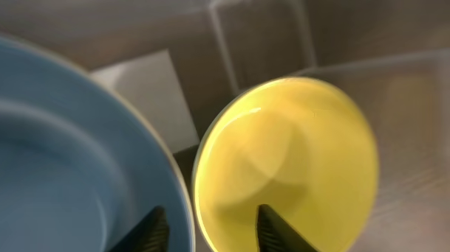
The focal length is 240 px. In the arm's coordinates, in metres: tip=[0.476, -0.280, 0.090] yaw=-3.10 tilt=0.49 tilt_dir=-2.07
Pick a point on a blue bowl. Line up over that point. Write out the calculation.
Blue bowl: at (77, 170)
Spot straight below the gripper: (181, 172)
Offset right in the picture ≈ -0.065 m
Offset up in the picture ≈ 0.008 m
Picture right, in the arm's axes = (cos(yaw), sin(yaw)) = (cos(-3.10), sin(-3.10)) = (-0.999, -0.042)
Picture up, in the arm's axes = (-sin(yaw), cos(yaw)) = (0.042, -0.999)
Move = offset right * picture right + offset up * picture up = -0.065 * (-0.999, -0.042) + 0.008 * (0.042, -0.999) = (0.065, -0.005) m
New position = tip + move = (0.476, -0.280) + (0.065, -0.005) = (0.541, -0.285) m
Length of the move = sqrt(0.065^2 + (-0.005)^2) = 0.065 m
Lined up already (within 0.02 m)? 0.065 >= 0.02, so no
